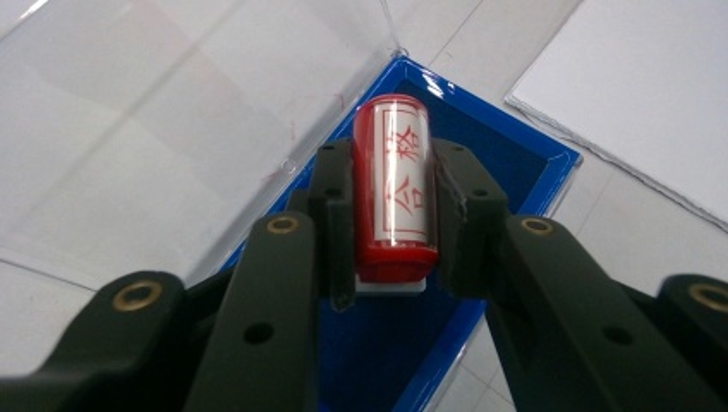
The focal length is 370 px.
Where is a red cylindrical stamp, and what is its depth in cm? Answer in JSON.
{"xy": [394, 189], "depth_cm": 9.7}
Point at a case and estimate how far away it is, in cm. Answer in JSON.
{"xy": [517, 174], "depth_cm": 13.8}
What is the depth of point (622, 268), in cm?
13.9
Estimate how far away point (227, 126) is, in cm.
16.7
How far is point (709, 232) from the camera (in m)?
0.141
